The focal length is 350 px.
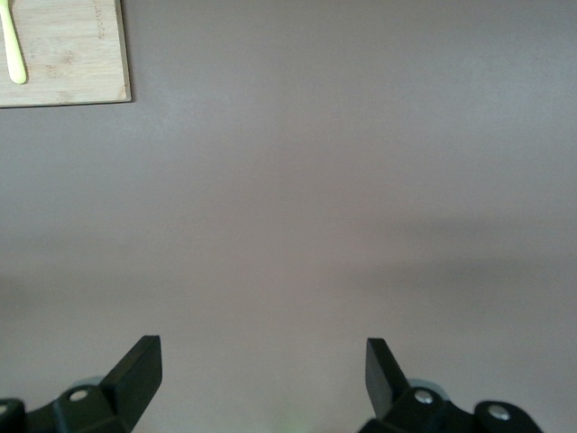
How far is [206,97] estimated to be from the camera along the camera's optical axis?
53.9cm

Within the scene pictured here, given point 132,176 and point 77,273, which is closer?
point 132,176

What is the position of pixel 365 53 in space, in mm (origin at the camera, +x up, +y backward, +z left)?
(245, -518, -112)

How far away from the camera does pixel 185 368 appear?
2.103 ft

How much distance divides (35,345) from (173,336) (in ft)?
0.863

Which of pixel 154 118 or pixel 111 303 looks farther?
pixel 111 303

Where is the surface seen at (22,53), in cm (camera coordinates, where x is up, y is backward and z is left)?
(24.7, -52.0, 40.4)

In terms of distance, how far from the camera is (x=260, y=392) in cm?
64.7

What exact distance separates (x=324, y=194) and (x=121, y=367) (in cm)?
46.8

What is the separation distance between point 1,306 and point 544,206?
95.2 cm

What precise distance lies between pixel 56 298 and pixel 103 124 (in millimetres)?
323

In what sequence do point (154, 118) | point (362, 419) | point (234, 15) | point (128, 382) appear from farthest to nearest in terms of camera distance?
point (362, 419) > point (154, 118) > point (234, 15) > point (128, 382)

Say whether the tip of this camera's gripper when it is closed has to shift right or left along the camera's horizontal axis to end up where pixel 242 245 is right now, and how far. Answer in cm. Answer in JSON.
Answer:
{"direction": "left", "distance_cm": 7.0}

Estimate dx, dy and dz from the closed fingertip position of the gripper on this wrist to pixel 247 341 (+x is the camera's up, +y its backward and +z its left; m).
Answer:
(-0.162, -0.462, 0.067)

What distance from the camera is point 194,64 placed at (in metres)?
0.529

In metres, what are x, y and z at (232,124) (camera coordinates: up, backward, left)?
(0.147, -0.546, 0.092)

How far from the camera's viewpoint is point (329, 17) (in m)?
0.510

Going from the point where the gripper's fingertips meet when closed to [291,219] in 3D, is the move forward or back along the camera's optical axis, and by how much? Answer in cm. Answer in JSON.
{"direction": "forward", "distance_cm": 41.2}

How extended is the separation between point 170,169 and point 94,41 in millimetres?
214

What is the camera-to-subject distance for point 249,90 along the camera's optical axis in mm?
535

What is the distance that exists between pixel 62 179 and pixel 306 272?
1.430 feet

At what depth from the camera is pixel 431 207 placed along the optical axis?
0.564m

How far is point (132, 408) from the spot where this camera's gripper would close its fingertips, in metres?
0.062

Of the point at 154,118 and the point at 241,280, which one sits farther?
the point at 241,280

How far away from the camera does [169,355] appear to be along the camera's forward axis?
2.088 feet

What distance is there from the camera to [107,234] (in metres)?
0.592

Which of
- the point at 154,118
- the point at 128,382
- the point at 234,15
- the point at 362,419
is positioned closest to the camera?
the point at 128,382
